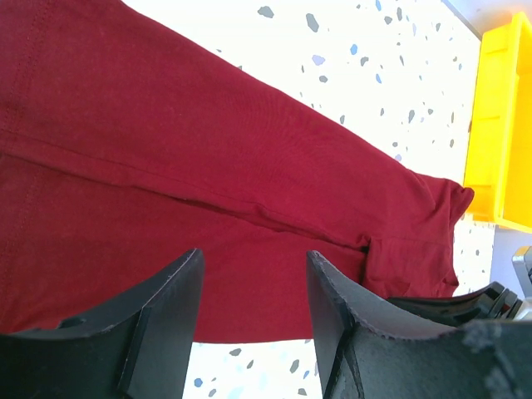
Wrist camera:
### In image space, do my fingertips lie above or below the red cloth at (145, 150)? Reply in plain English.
The fingertips appear below the red cloth at (145, 150) in the image.

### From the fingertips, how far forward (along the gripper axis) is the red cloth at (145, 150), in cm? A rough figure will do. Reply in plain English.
Projected onto the approach axis, the distance from the fingertips to the red cloth comes to 11cm.

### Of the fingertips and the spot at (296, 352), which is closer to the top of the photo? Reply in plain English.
The fingertips are nearer the top of the photo than the spot at (296, 352).

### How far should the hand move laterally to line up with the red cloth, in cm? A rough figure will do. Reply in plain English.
The sideways correction needed to align the end effector with the red cloth is 9cm left.

